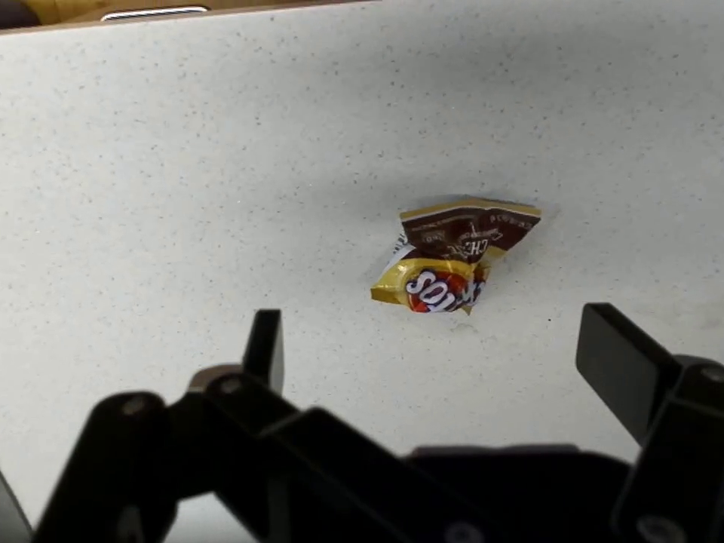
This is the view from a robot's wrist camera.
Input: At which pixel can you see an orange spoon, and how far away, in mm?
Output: No orange spoon in this image
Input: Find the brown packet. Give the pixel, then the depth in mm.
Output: (458, 252), 436 mm
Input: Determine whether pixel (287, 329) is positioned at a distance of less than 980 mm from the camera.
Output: Yes
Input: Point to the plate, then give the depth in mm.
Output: No plate visible
